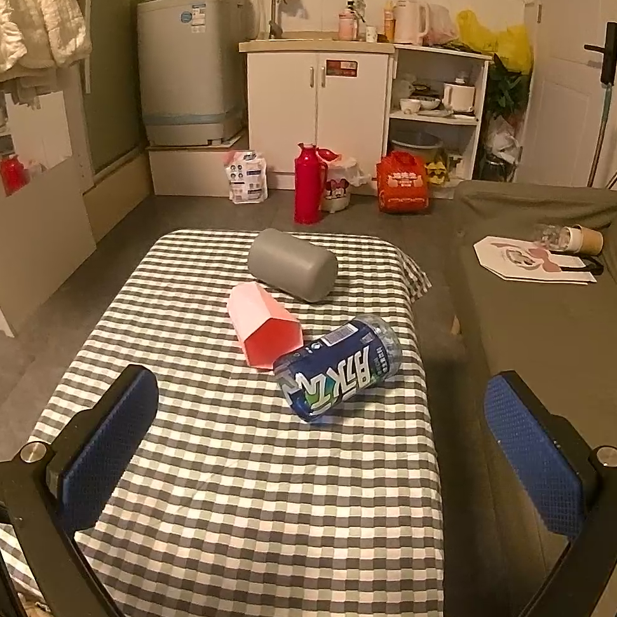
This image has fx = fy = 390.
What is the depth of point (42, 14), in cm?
75.6
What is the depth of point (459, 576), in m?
0.555
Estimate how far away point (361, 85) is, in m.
1.775
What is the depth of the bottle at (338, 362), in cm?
35.5
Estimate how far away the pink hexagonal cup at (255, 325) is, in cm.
39.7
